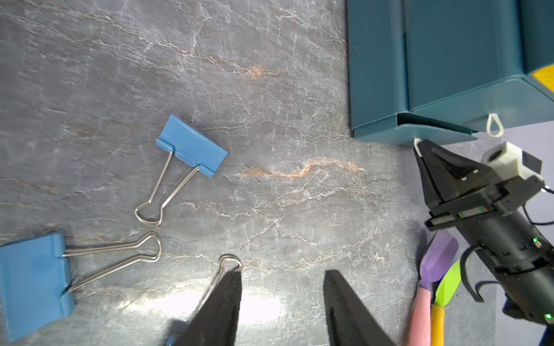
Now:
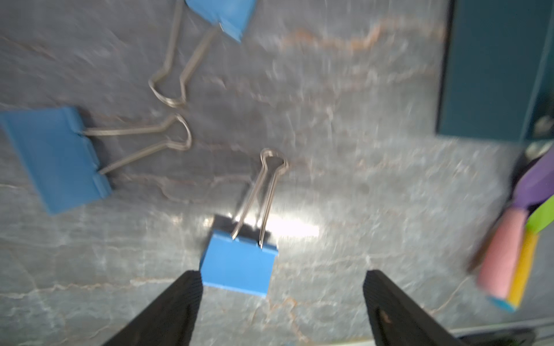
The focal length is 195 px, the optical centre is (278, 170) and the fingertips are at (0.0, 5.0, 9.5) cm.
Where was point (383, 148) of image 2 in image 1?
[318, 247]
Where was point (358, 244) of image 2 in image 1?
[303, 335]
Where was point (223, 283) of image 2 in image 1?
out of view
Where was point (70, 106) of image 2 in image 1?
[58, 232]
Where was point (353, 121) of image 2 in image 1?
[295, 227]
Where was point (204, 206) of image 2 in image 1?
[162, 313]
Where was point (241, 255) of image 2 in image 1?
out of view
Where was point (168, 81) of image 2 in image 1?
[149, 206]
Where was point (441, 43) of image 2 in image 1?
[352, 172]
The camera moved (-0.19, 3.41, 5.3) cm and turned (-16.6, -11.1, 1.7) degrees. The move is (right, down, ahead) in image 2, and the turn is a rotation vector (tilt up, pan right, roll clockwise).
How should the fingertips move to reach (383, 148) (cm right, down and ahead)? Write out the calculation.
In image 1: (318, 247)
Lens distortion: small, but non-square pixels can throw off triangulation
Depth by eye ≈ 17.7 cm
Right of the camera = (x - centre x) × depth / focal length = (383 - 278) × 17.7 / 195 = 9.5 cm
Down from the camera = (y - centre y) × depth / focal length = (148 - 170) × 17.7 / 195 = -2.0 cm
Offset = (right, down, depth) - fingertips = (9.5, -2.0, 17.7) - (0.0, 5.0, 9.5) = (9.5, -7.0, 8.2) cm
Between the fingers? no
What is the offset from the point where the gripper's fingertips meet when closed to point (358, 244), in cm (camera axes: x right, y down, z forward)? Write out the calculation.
In image 1: (303, 335)
Lens distortion: small
Without the rotation = (303, 335) rotated by (16.6, 11.1, -1.7) degrees = (339, 259)
Parallax in x = 339 - 358 = -19 px
Pixels from centre = 339 - 278 = 61 px
Depth = (focal length × move right - pixels from centre × move ahead) / parallax = (195 × (-0.19) - 61 × 5.3) / (-19) = (-37.05 - 323.3) / (-19) = -360.35 / (-19) = 19.0 cm
Right of the camera ≈ 7.7 cm
Down from the camera ≈ 6.7 cm
Offset = (right, down, depth) - fingertips = (7.7, 6.7, 19.0) - (0.0, 5.0, 9.5) = (7.7, 1.7, 9.5) cm
Between the fingers? no
